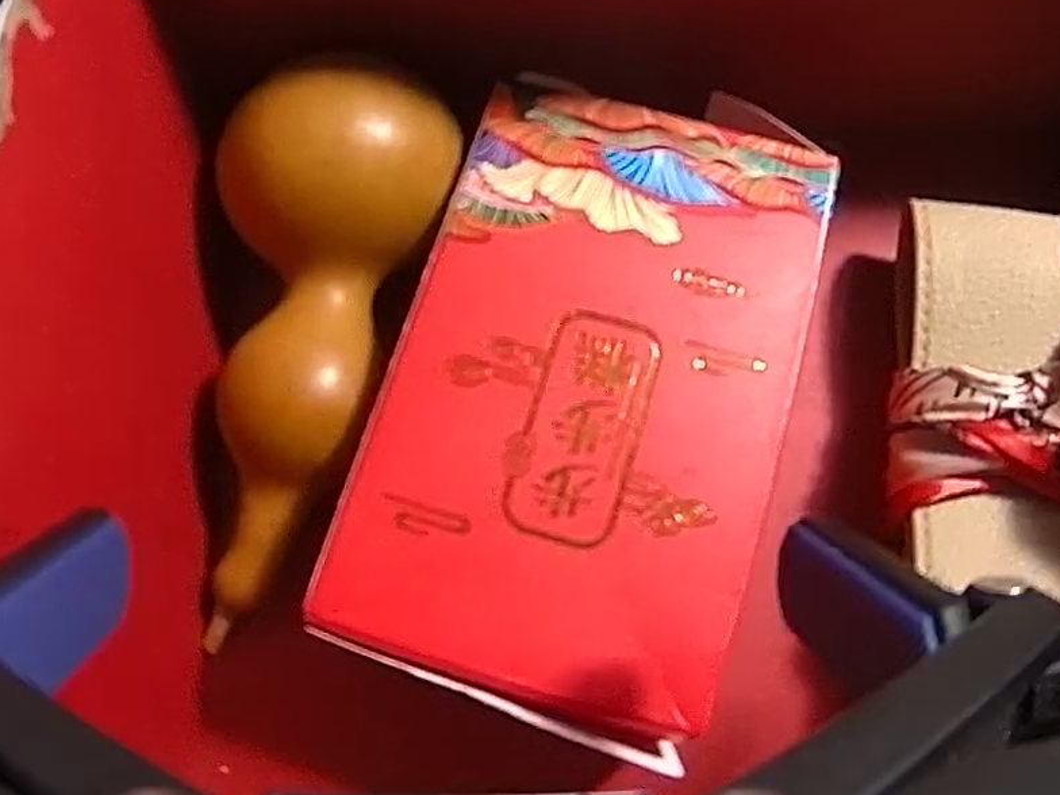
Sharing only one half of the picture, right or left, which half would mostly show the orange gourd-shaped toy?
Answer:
Left
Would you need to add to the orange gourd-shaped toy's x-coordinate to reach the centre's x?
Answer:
Yes
